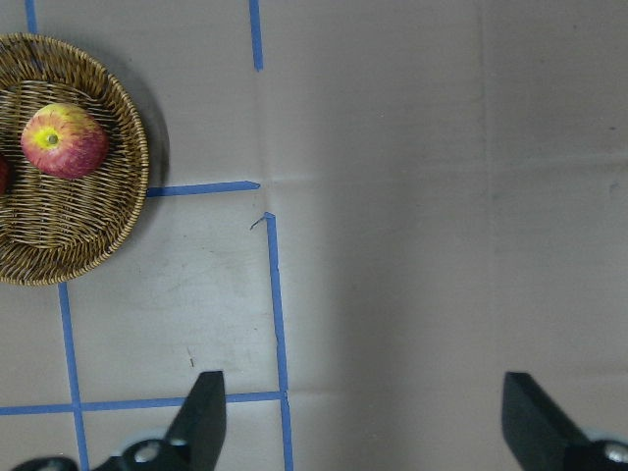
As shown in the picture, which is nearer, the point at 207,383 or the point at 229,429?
the point at 207,383

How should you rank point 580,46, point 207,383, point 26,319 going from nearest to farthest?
1. point 207,383
2. point 580,46
3. point 26,319

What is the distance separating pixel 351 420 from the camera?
514 millimetres

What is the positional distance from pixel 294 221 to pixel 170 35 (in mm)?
237

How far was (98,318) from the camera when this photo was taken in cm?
50.9

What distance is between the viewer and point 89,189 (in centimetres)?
49.2

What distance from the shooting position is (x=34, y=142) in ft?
1.387

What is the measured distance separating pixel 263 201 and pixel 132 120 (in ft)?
0.502

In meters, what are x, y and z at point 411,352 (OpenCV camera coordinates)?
(0.105, 0.128, 0.506)

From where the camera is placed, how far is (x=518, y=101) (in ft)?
1.584

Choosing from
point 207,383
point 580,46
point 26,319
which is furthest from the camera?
point 26,319

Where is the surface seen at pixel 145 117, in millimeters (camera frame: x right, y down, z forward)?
(-184, -129, 490)

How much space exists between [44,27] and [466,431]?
25.13 inches

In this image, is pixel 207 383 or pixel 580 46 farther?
pixel 580 46

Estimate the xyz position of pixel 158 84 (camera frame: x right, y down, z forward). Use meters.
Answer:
(-0.169, -0.163, 0.487)

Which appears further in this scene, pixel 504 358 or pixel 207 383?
pixel 504 358

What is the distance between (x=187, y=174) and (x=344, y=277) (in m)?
0.205

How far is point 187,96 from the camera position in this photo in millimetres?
488

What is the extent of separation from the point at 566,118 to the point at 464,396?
0.323 meters

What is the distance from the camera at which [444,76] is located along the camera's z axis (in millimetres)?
481

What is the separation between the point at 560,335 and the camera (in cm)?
50.2

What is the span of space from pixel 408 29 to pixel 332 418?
432mm

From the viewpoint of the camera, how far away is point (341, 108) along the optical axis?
1.594ft
